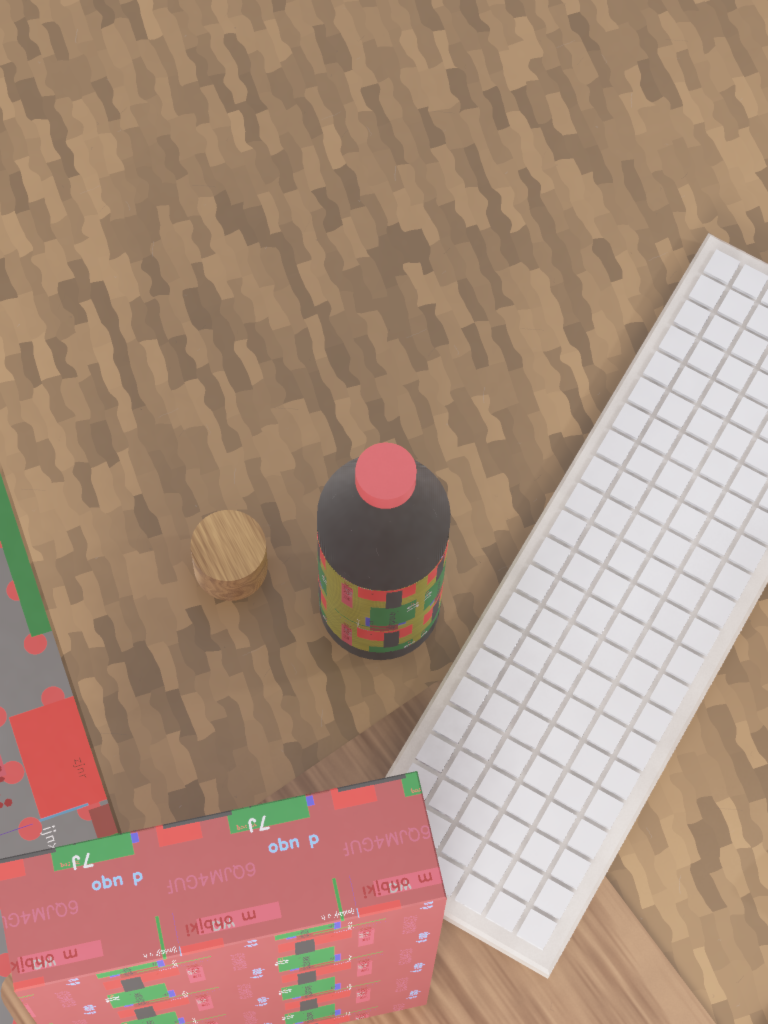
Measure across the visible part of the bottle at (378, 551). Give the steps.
True size ≈ 6.7 cm
Edge pixels: (318, 551), (446, 551)
Size in the image = 446 - 318 = 128 px
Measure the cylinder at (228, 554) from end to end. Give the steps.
True size ≈ 5.2 cm
Edge pixels: (226, 510), (232, 600)
Size in the image = √((232 - 226)² + (600 - 510)²) = 90 px
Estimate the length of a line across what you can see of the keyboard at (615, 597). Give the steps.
True size ≈ 12.9 cm
Edge pixels: (522, 546), (724, 658)
Size in the image = √((724 - 522)² + (658 - 546)²) = 231 px
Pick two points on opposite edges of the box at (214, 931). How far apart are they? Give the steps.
True size ≈ 18.9 cm
Edge pixels: (12, 974), (443, 883)
Size in the image = √((443 - 12)² + (974 - 883)²) = 441 px
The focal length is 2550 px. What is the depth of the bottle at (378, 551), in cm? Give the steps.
Distance = focal length × true size / size in the image = 2550 × 6.7 / 128 = 133.5 cm
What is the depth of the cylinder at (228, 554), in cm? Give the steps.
Distance = focal length × true size / size in the image = 2550 × 5.2 / 90 = 147.3 cm
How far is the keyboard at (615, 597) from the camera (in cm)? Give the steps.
Distance = focal length × true size / size in the image = 2550 × 12.9 / 231 = 142.4 cm
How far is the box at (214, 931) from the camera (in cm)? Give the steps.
Distance = focal length × true size / size in the image = 2550 × 18.9 / 441 = 109.3 cm
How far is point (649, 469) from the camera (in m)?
1.459
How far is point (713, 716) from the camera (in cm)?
142.9
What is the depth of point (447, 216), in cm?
153.4
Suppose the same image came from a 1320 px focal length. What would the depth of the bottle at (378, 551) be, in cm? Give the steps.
Distance = focal length × true size / size in the image = 1320 × 6.7 / 128 = 69.1 cm
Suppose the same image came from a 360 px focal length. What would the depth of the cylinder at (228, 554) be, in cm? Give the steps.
Distance = focal length × true size / size in the image = 360 × 5.2 / 90 = 20.8 cm
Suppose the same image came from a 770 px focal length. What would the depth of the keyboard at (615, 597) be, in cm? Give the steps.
Distance = focal length × true size / size in the image = 770 × 12.9 / 231 = 43.0 cm
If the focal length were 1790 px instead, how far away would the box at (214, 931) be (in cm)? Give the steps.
Distance = focal length × true size / size in the image = 1790 × 18.9 / 441 = 76.7 cm
